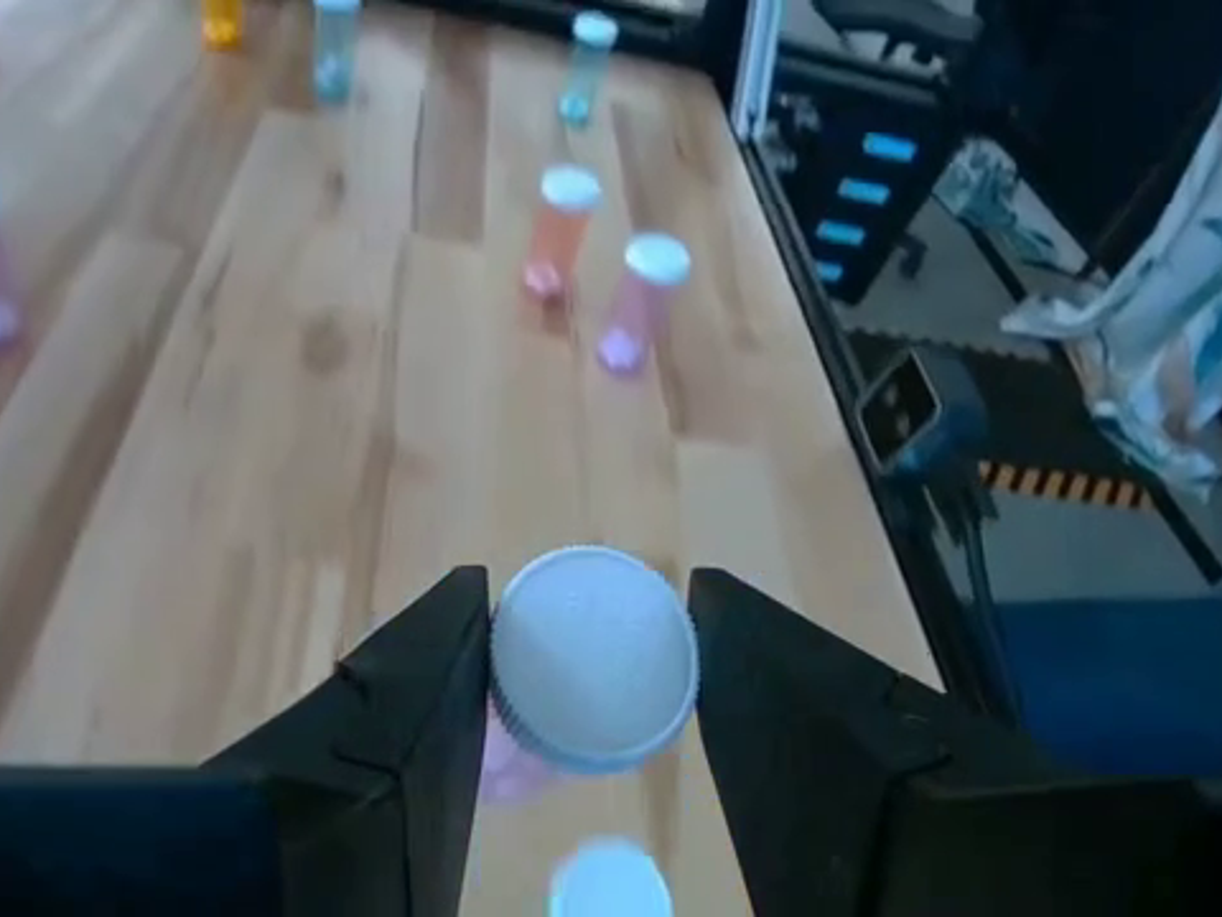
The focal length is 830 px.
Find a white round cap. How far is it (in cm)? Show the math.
Pixel: (591, 625)
Edges: (595, 548), (595, 773)
Span in pixels = 773 - 548 = 225 px
True span ≈ 2.7 cm
Depth = focal length × true span / span in pixels = 830 × 2.7 / 225 = 10.0 cm
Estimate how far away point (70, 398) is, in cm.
31.9
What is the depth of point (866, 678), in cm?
7.4
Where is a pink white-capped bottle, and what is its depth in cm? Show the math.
Pixel: (655, 253)
Edges: (625, 373), (664, 236)
Span in pixels = √((664 - 625)² + (373 - 236)²) = 142 px
True span ≈ 6.7 cm
Depth = focal length × true span / span in pixels = 830 × 6.7 / 142 = 39.2 cm
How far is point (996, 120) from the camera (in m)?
0.713
